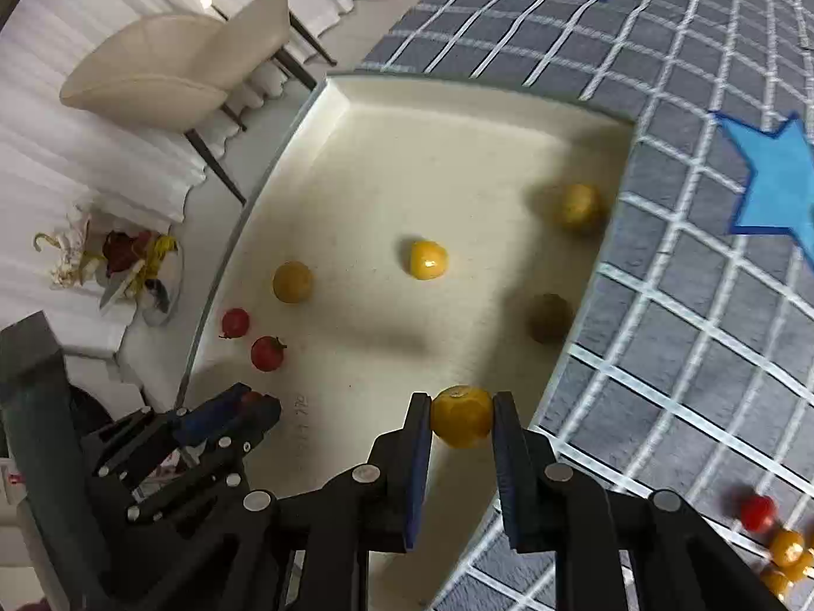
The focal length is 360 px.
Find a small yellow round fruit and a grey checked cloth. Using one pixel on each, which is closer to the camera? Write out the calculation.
Small yellow round fruit: at (463, 412), depth ≈ 10.5 cm
Grey checked cloth: at (711, 369), depth ≈ 14.5 cm
Compare the depths: 10.5 < 14.5
Closer: small yellow round fruit
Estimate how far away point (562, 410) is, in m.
0.16
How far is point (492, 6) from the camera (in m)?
0.22
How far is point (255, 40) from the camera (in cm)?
57.9
